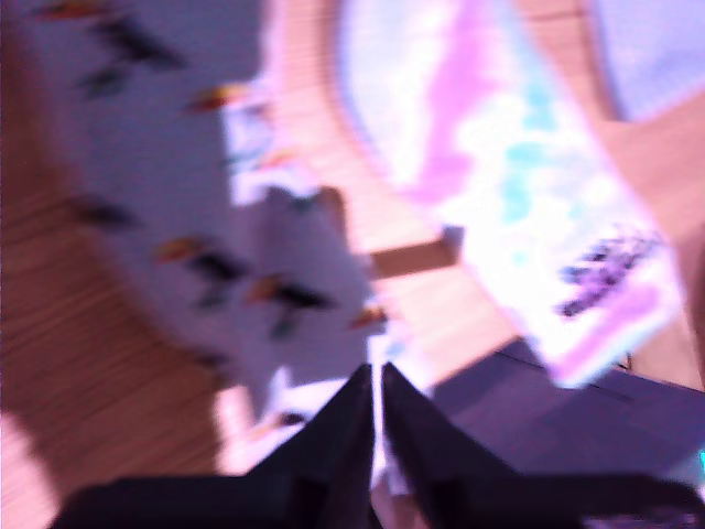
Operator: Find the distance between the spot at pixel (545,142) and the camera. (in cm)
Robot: 18.8 cm.
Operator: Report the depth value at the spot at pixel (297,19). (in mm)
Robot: 163 mm.
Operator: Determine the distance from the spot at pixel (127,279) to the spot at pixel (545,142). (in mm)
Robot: 155 mm.
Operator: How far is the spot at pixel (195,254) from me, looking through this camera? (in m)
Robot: 0.141 m.
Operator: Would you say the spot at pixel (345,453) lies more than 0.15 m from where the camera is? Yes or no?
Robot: No.
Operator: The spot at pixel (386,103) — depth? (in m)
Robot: 0.159 m.
